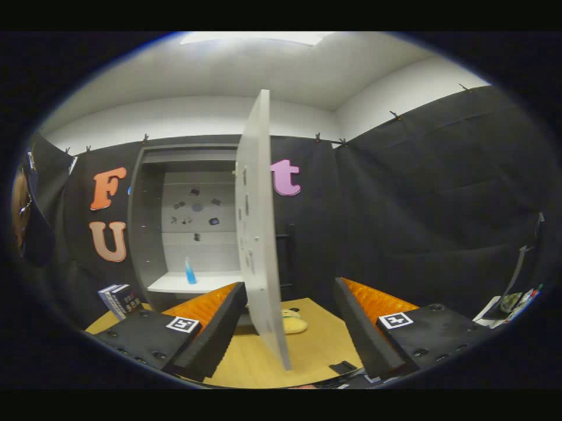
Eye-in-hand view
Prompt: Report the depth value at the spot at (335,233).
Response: 47.1 inches.

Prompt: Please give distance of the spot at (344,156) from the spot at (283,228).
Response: 29.7 inches.

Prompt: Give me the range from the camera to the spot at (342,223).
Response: 48.1 inches.

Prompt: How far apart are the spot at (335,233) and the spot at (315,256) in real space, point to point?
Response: 8.6 inches.

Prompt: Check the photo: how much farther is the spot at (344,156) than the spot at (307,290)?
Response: 8.0 inches.

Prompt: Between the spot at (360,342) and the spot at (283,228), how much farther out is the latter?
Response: 42.1 inches.

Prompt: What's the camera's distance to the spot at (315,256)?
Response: 45.2 inches.

